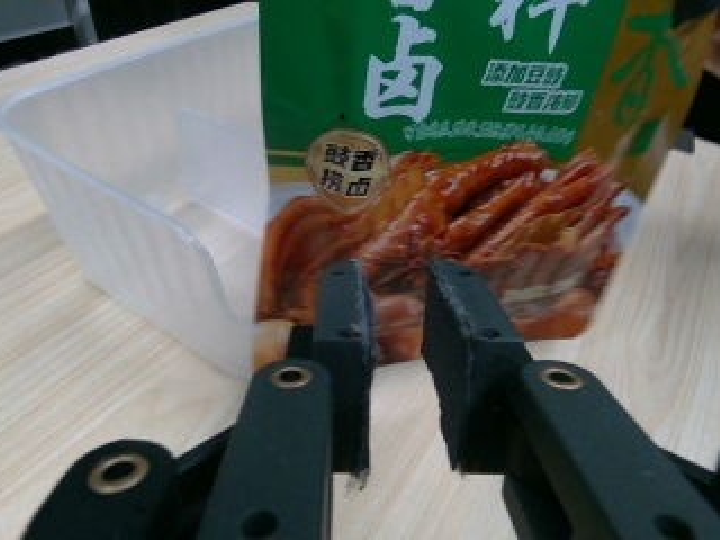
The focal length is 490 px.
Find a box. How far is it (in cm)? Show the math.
Position in the image: (136, 136)
Edge pixels: (121, 59), (241, 374)
Size in the image = sqrt((241 - 121)^2 + (374 - 59)^2) = 337 px
Real size ≈ 15.8 cm
Depth = focal length * real size / size in the image = 490 * 15.8 / 337 = 23.0 cm
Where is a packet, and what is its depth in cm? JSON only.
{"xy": [473, 120], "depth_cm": 15.3}
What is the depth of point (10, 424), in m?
0.194
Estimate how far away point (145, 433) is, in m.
0.197
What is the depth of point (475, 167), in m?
0.164
